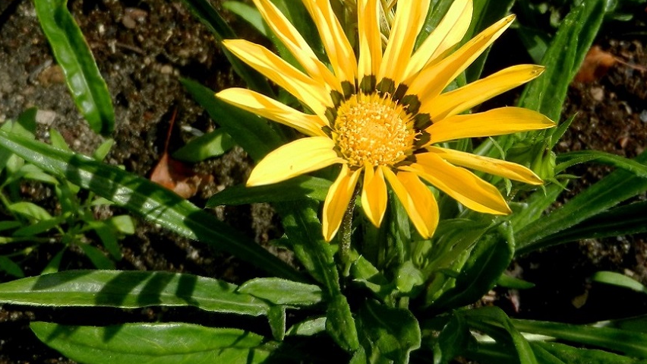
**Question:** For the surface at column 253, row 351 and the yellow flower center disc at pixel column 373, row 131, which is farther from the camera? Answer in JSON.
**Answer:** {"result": "surface at column 253, row 351"}

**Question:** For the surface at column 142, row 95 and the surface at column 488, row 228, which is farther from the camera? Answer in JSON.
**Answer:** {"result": "surface at column 142, row 95"}

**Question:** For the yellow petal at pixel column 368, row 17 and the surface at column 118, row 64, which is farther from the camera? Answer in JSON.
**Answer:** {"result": "surface at column 118, row 64"}

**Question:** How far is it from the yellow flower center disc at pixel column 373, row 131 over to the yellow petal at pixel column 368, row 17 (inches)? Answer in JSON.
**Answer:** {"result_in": 1.0}

